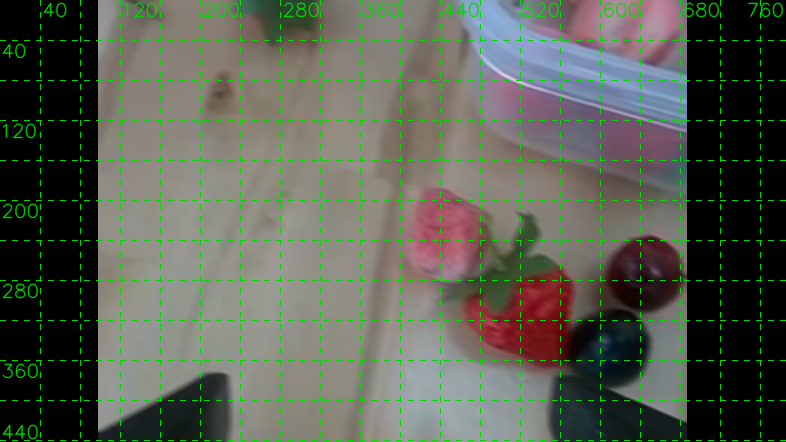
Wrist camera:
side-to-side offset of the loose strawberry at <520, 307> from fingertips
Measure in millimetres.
My estimate is 40 mm right.
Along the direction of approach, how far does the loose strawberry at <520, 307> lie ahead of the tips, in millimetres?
Roughly 56 mm.
